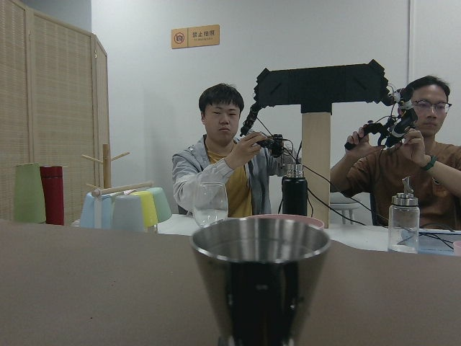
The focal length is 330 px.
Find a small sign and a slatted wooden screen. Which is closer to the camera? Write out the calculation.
Small sign: pixel (194, 36), depth ≈ 259.1 cm
Slatted wooden screen: pixel (47, 115), depth ≈ 165.7 cm
Depths: 165.7 < 259.1
Answer: slatted wooden screen
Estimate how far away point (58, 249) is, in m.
0.550
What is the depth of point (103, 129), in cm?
206.4
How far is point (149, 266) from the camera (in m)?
0.469
